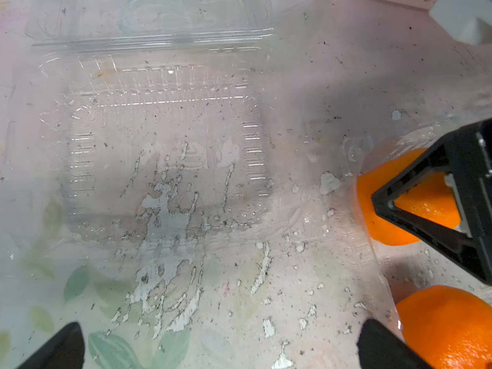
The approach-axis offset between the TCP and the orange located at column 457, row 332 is 51 millimeters.
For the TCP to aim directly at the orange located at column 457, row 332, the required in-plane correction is 150 millimeters to the right and 81 millimeters down.
